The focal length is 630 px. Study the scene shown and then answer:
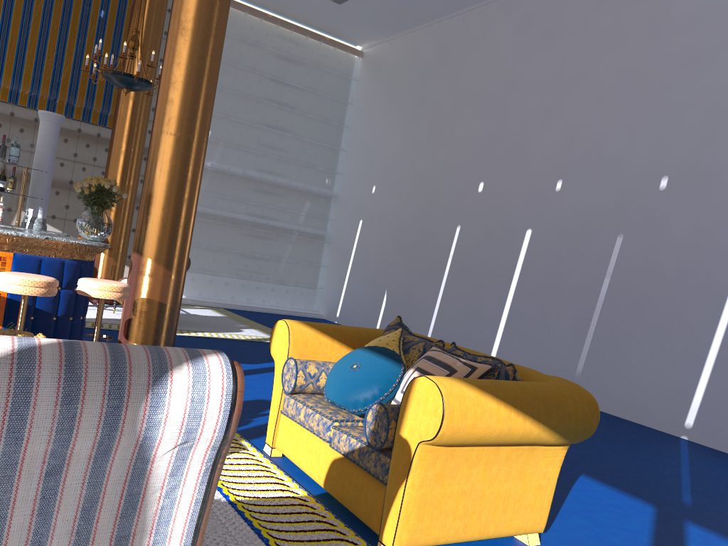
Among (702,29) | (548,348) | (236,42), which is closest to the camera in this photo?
(702,29)

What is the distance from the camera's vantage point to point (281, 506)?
3108 mm

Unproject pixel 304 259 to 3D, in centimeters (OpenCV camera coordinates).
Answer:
(-153, -42, 1325)

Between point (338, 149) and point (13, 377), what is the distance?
12.6 meters

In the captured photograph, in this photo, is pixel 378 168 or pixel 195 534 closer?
pixel 195 534

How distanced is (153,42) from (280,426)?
790cm

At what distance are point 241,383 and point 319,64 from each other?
12460 mm

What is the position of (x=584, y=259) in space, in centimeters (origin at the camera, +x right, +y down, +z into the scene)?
(265, -25, 806)

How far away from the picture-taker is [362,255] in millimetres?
12433

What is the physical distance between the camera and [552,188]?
28.4 feet

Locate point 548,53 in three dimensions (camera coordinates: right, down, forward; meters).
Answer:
(2.45, -3.24, 9.04)

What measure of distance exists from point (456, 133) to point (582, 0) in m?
2.78

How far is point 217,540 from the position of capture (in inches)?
104

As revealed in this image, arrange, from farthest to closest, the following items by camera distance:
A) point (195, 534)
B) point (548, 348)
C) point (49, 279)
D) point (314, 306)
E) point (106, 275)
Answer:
point (314, 306)
point (106, 275)
point (548, 348)
point (49, 279)
point (195, 534)

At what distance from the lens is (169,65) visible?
5.57m

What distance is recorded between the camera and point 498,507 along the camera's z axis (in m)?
2.97

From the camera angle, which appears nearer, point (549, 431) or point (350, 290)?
point (549, 431)

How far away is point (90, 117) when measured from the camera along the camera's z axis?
1082cm

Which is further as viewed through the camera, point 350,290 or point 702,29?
point 350,290

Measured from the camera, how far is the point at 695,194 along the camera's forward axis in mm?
6950

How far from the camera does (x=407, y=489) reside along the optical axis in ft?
8.81

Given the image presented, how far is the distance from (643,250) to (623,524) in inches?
174

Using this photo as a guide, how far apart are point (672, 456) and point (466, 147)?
600 cm
